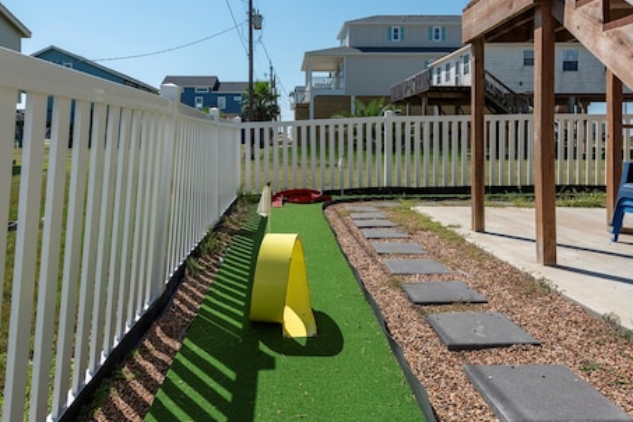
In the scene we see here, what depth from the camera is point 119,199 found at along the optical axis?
205cm

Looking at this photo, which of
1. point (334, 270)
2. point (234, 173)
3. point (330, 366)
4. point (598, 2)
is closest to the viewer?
point (330, 366)

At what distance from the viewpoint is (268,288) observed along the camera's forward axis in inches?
101

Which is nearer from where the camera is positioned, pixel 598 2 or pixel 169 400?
pixel 169 400

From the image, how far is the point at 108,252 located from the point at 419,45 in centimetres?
3388

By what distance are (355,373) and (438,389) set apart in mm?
332

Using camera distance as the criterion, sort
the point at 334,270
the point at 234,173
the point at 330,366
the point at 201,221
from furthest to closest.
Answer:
the point at 234,173
the point at 201,221
the point at 334,270
the point at 330,366

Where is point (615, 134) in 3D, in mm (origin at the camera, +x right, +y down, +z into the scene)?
(2894, -742, 5260)

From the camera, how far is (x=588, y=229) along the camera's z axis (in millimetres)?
5271

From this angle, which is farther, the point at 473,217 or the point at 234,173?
the point at 234,173

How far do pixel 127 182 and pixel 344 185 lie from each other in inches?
272

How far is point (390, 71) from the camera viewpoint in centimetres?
3176

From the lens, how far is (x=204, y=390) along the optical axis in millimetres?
1957

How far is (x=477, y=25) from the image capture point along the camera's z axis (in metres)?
4.91

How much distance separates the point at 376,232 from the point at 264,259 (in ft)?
8.65

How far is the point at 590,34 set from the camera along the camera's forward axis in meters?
3.25

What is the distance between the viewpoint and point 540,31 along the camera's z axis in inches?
149

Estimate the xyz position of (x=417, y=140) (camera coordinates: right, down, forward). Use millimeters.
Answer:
(1626, -1151, 8662)

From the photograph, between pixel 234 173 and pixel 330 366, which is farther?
pixel 234 173

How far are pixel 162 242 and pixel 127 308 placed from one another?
2.01 feet

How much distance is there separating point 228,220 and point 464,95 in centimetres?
1653

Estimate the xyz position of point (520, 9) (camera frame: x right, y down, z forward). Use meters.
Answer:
(1.49, -1.48, 3.93)

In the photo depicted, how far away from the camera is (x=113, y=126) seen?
188 centimetres
